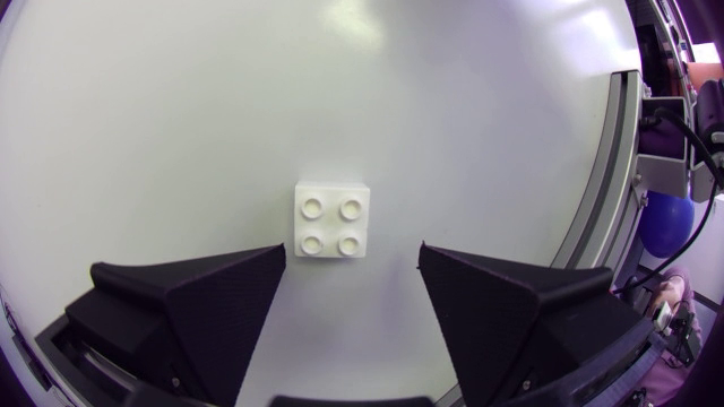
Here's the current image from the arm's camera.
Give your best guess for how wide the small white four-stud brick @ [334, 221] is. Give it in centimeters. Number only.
3.5

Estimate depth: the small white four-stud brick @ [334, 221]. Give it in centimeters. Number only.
12.3

